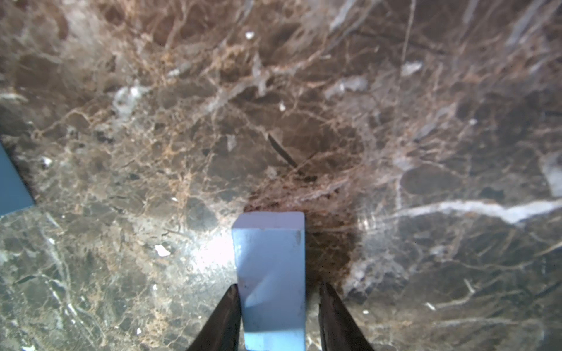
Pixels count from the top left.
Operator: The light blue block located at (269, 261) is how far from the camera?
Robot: About 0.078 metres from the camera.
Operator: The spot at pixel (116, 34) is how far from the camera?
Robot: About 0.076 metres from the camera.
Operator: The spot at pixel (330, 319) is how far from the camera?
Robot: About 0.073 metres from the camera.
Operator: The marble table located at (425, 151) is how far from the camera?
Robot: About 0.074 metres from the camera.
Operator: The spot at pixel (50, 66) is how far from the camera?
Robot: About 0.082 metres from the camera.
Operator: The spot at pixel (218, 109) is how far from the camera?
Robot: About 0.079 metres from the camera.
